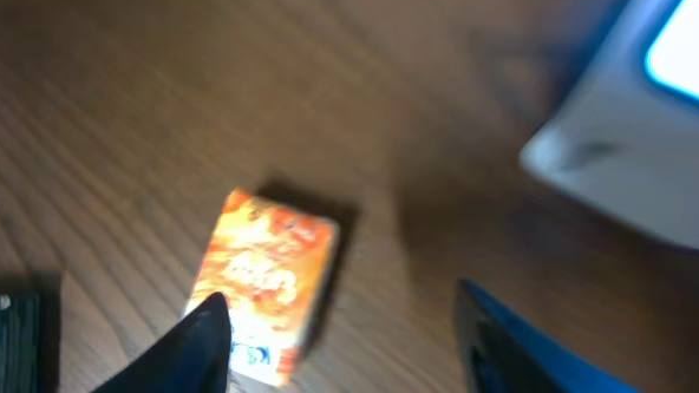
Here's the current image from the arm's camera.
Dragging the scanner to the left in the image: away from the centre or toward the centre? Answer in JSON. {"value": "toward the centre"}
To push the scanner off the nearer of the photo's left and right edges, which side of it do I poke, left or right? Answer in JSON. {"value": "left"}
